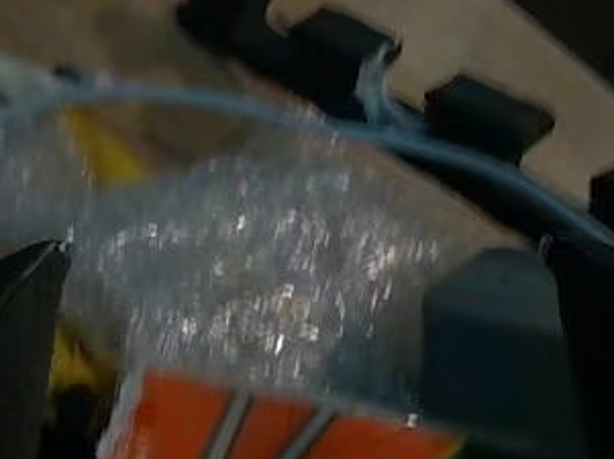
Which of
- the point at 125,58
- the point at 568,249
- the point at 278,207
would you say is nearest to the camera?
the point at 568,249

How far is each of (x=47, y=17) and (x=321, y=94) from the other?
9.0 centimetres

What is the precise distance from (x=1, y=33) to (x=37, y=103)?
0.111 ft

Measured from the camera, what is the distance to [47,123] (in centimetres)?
21.6

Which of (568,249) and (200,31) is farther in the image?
(200,31)

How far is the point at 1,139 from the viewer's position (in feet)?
0.676

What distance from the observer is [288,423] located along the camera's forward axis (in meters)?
0.142

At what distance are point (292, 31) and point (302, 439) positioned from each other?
0.148 meters

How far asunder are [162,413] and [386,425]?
0.038m

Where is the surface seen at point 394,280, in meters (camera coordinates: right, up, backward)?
(0.019, -0.011, -0.186)

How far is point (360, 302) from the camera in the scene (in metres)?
0.181

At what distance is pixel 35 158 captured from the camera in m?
0.205

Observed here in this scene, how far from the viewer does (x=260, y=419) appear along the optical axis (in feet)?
0.465

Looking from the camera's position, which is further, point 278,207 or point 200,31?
point 200,31

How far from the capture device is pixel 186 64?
267 millimetres

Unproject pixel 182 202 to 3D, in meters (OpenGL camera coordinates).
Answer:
(-0.028, 0.006, -0.181)

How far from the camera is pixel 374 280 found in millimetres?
184

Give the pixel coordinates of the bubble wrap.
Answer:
(247, 258)
